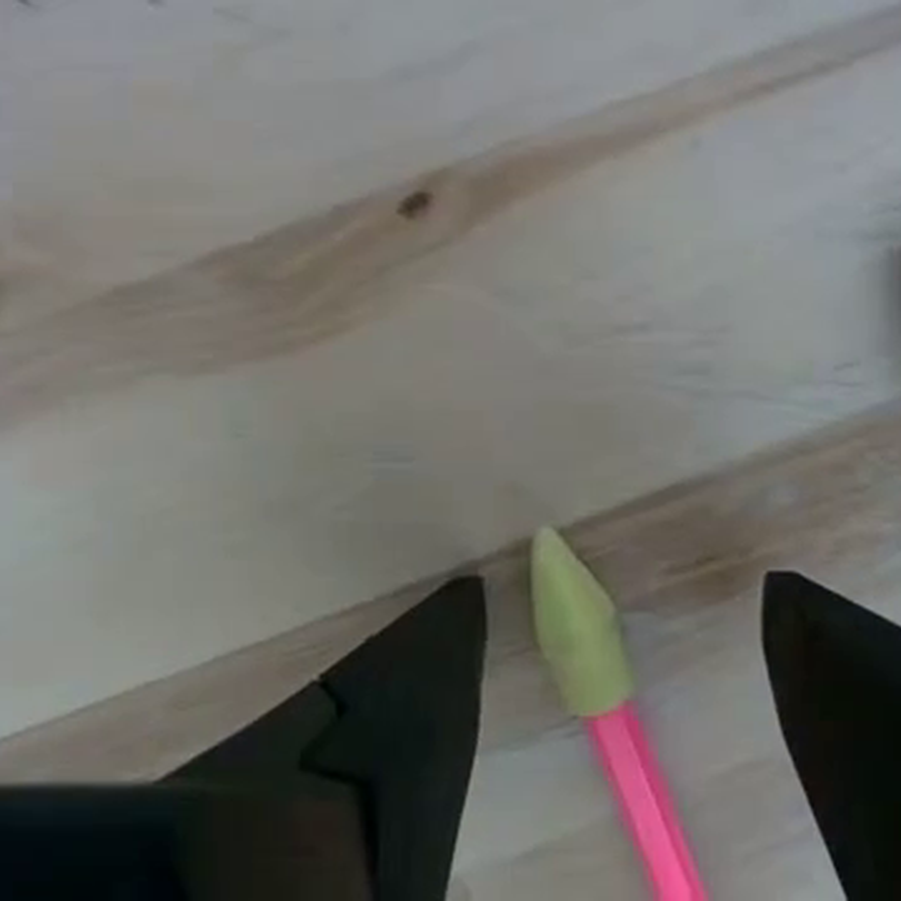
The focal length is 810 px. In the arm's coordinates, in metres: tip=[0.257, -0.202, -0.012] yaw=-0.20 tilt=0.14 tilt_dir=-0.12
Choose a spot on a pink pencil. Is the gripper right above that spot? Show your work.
Pink pencil: pixel (604, 702)
Going straight down, the gripper lands at: (614, 602)
Offset right in the image ≈ -0.002 m
Offset up in the image ≈ -0.013 m
Image right, in the arm's axes = (cos(yaw), sin(yaw)) = (cos(-0.20), sin(-0.20)) = (0.980, -0.199)
Image up, in the arm's axes = (-sin(yaw), cos(yaw)) = (0.199, 0.980)
Move = offset right · image right + offset up · image up = -0.002 · (0.980, -0.199) + (-0.013) · (0.199, 0.980) = (-0.005, -0.012) m
New position = tip + move = (0.257, -0.202) + (-0.005, -0.012) = (0.252, -0.214) m
Distance to move = √((-0.005)² + (-0.012)²) = 0.013 m
Lined up (within 0.02 m)? 0.013 < 0.02, so yes
